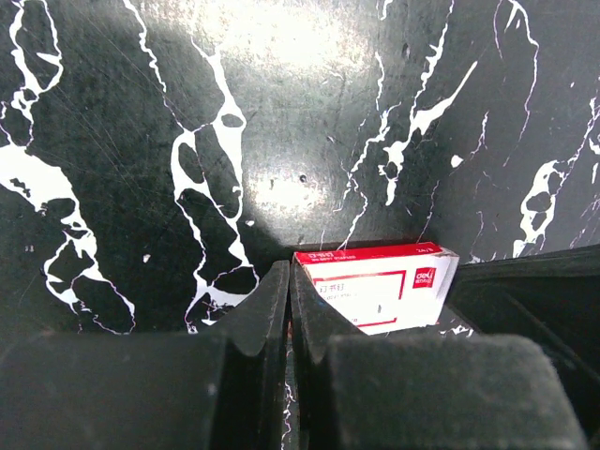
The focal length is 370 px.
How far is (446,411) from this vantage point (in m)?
0.033

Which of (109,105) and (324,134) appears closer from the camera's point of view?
(109,105)

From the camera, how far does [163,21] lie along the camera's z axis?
0.105m

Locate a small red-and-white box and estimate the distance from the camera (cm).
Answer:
(375,281), 15.3 cm

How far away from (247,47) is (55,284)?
0.102 meters

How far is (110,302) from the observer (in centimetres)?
13.3

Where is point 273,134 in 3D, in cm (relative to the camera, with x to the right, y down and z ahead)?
(-0.7, -3.3, 12.8)

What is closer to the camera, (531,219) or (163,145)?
(163,145)

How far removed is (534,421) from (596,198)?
0.721 ft

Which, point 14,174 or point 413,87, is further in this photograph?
point 413,87

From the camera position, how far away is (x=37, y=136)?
10.7 centimetres

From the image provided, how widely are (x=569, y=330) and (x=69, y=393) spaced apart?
0.497 feet

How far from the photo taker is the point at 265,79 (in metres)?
0.120

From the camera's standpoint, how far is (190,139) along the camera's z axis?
4.73 inches

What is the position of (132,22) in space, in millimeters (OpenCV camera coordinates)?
(-46, -58, 103)

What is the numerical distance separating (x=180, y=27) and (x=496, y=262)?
0.151 metres

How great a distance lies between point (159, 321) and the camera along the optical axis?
14.2 centimetres

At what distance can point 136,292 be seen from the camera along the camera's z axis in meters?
0.135
